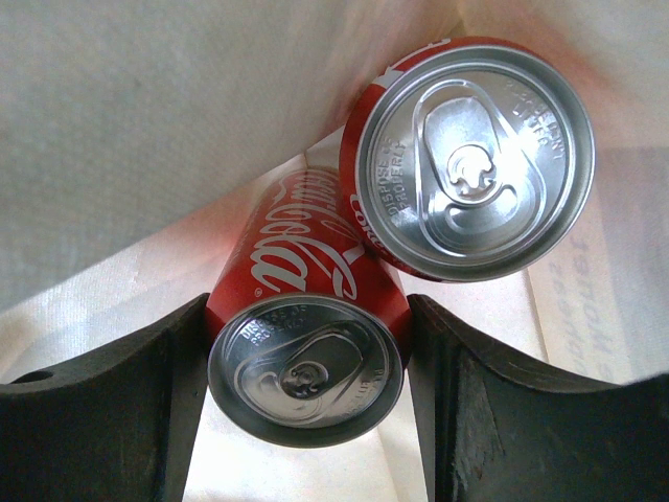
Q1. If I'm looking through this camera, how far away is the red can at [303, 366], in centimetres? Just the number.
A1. 11.0

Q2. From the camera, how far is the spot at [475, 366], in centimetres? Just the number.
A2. 8.3

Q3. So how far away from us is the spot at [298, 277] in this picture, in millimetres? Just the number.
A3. 110

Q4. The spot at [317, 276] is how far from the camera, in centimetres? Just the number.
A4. 11.1

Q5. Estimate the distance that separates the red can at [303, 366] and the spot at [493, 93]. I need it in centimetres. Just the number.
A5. 8.3

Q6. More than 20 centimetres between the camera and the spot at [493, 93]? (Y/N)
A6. N.

